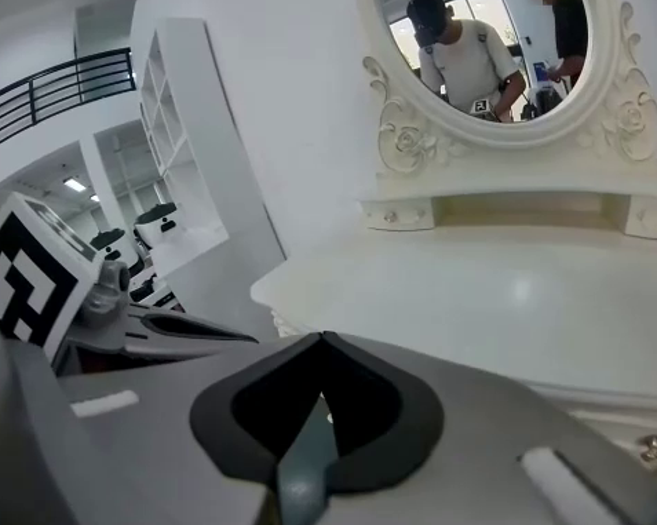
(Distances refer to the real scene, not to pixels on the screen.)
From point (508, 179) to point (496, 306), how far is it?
223 mm

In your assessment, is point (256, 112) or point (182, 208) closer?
point (256, 112)

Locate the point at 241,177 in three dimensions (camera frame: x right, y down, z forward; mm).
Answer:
(-401, -384, 857)

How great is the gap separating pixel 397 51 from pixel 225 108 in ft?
2.623

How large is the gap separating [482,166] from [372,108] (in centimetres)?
30.2

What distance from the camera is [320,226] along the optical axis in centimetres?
80.6

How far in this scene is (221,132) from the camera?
2.451 feet

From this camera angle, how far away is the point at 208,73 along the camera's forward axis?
63.1cm

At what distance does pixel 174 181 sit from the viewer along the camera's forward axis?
1.144 meters

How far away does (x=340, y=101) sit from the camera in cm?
47.2

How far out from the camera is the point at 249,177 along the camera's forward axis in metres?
0.883

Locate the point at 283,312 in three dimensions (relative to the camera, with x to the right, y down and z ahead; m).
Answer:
(-0.073, 0.081, 0.332)

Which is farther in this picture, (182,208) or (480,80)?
(182,208)

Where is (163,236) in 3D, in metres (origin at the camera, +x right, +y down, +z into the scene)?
(-1.668, -0.220, 1.763)

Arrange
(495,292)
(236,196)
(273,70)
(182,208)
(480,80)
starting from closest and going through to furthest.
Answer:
(495,292) < (480,80) < (273,70) < (236,196) < (182,208)

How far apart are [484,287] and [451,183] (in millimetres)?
197

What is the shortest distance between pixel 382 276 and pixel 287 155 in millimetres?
629

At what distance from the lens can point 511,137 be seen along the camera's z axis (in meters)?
0.278

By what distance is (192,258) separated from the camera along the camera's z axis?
781 mm

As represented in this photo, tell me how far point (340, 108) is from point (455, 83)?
31.1 centimetres

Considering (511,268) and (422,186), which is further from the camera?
(422,186)

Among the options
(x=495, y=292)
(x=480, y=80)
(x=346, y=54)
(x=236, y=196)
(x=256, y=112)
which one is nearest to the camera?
(x=495, y=292)

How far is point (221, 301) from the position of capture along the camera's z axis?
880 mm
